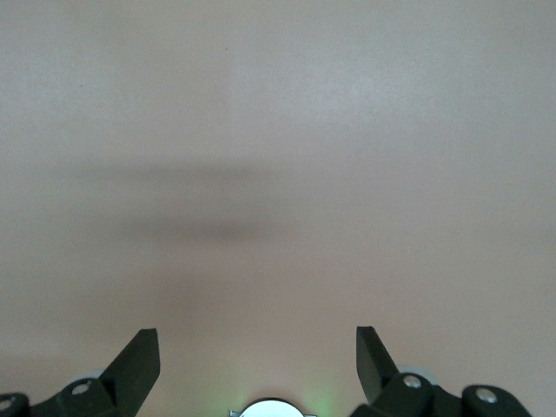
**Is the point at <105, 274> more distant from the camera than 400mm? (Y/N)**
Y

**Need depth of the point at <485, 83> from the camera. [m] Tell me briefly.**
Along the camera's viewing axis, the point at <485, 83> is 0.537m out.

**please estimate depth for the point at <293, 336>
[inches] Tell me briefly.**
The estimated depth of the point at <293, 336> from the camera is 26.1in.

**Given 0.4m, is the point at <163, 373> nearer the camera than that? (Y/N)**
N

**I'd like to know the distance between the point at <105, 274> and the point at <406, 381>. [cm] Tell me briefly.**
The vector from the point at <105, 274> to the point at <406, 381> has a length of 65.3cm.

